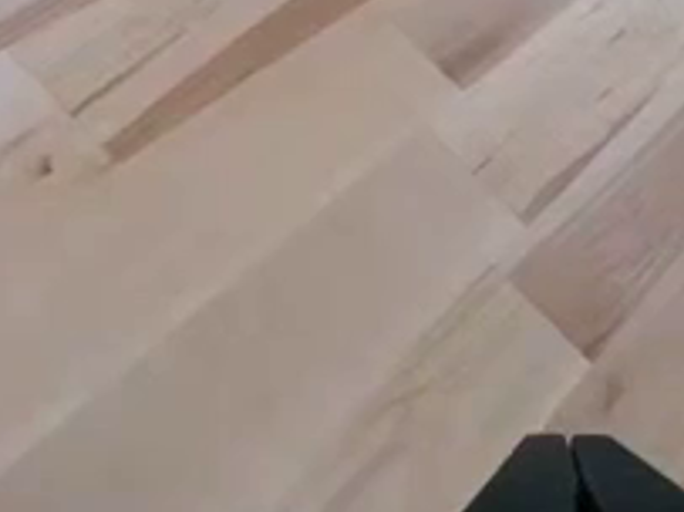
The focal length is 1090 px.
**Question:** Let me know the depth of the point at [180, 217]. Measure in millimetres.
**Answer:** 302 millimetres

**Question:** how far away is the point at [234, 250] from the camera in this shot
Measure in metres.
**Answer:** 0.303 metres

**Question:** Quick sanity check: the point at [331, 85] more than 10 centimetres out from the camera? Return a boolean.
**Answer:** True

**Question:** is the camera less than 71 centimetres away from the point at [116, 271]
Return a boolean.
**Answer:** True

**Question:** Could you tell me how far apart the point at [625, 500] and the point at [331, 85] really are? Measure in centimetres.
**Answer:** 26.9 centimetres

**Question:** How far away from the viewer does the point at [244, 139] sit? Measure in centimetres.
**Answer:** 32.2 centimetres

